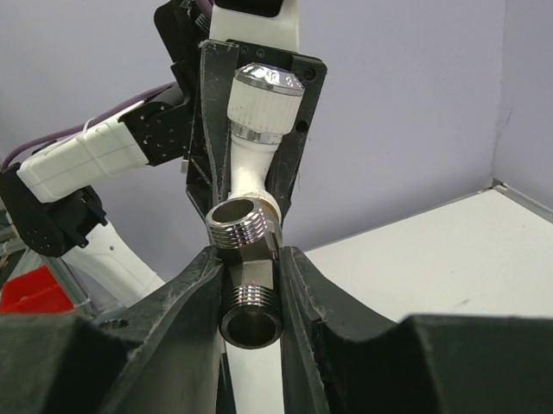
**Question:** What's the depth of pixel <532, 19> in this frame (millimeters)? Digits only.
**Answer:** 700

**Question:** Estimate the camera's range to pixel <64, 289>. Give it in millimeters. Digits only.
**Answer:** 772

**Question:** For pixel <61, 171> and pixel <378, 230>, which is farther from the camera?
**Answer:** pixel <378, 230>

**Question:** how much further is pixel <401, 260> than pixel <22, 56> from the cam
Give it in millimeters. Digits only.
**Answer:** 213

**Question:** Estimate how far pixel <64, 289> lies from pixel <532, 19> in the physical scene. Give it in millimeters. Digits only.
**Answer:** 1065

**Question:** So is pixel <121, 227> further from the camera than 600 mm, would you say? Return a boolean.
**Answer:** True

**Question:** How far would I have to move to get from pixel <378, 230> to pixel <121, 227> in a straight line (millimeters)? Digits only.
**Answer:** 575

